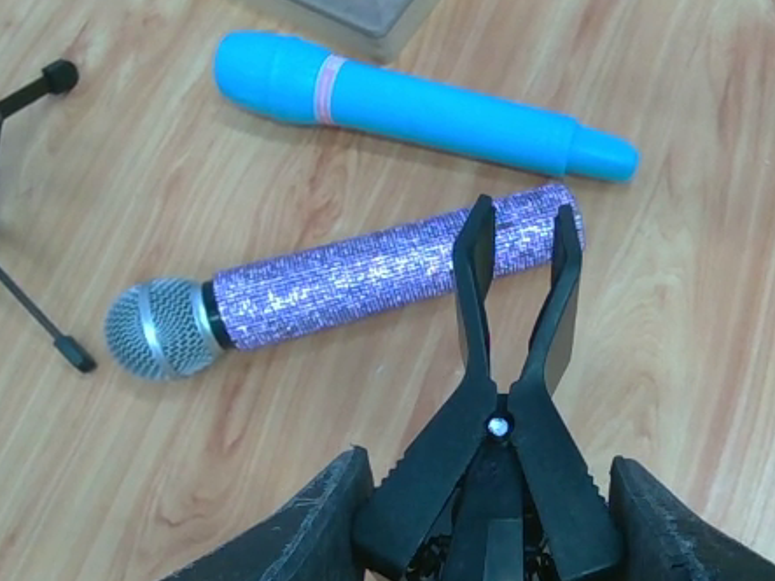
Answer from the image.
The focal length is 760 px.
* **fingertip-to-purple glitter microphone near (291, 296) lateral offset:** 0.099 m left.
* **fingertip-to-light blue microphone near (307, 86) lateral offset:** 0.102 m left.
* **the light blue microphone near (307, 86) offset from fingertips along pointing direction:** 0.298 m.
* **the purple glitter microphone near (291, 296) forward separation from fingertips along the gripper's axis:** 0.182 m.
